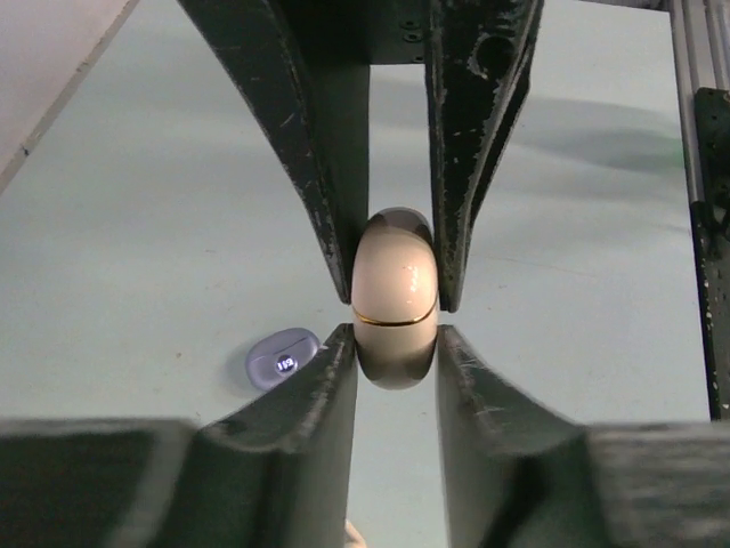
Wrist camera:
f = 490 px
Pixel (262, 333) from pixel (567, 257), distance?
1) 118.6 centimetres
2) 59.1 centimetres
3) 29.5 centimetres
4) 237.8 centimetres
3
please estimate depth for pixel (249, 87)
1) 18.0 centimetres
2) 11.2 centimetres
3) 7.0 centimetres
2
Which object, pixel (163, 129) or pixel (262, 333), has more distance to the camera?
1) pixel (163, 129)
2) pixel (262, 333)
1
